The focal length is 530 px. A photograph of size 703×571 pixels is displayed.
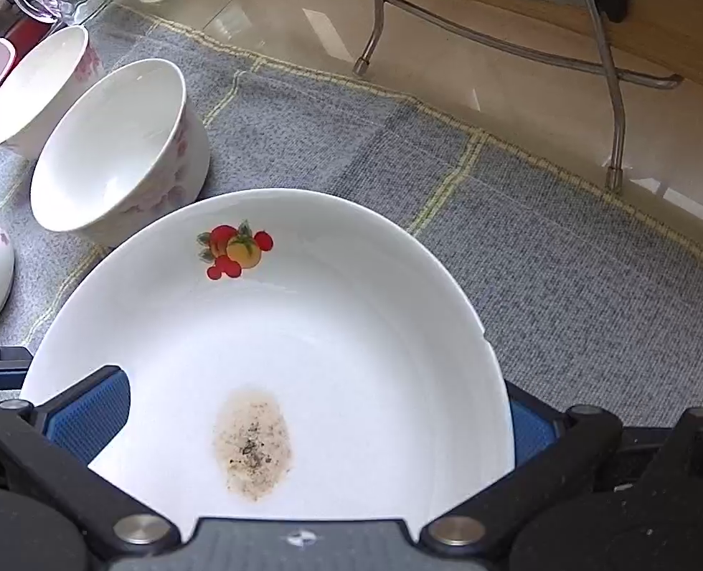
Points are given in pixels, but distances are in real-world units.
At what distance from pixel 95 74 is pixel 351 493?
320mm

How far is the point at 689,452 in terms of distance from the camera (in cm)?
7.4

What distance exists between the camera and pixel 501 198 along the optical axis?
0.210m

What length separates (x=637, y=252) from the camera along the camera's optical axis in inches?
7.13

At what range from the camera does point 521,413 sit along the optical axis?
4.18 inches

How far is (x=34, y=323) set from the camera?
281 millimetres

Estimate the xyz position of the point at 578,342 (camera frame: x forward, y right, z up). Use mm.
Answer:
(177, 81, -21)

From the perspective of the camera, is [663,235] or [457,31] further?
[457,31]

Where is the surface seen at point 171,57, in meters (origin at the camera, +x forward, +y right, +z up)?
(0.331, -0.123, 0.157)

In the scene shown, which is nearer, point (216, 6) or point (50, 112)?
point (50, 112)

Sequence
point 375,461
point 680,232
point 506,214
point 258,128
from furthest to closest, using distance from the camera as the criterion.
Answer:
1. point 258,128
2. point 506,214
3. point 680,232
4. point 375,461

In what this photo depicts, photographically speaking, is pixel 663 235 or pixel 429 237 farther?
pixel 429 237

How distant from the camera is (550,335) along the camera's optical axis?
182 mm

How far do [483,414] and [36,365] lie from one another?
0.141 m

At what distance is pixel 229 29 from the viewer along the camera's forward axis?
0.332 meters

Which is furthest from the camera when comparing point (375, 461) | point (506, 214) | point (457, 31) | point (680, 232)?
point (457, 31)

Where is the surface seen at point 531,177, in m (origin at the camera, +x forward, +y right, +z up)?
(0.208, 0.075, 0.043)

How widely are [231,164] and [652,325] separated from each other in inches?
8.53

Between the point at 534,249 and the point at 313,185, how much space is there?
0.106 m

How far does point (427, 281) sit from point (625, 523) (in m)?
0.083

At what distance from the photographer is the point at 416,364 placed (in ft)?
0.443

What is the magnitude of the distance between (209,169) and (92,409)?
19.3cm

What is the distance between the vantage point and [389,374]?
0.141 metres
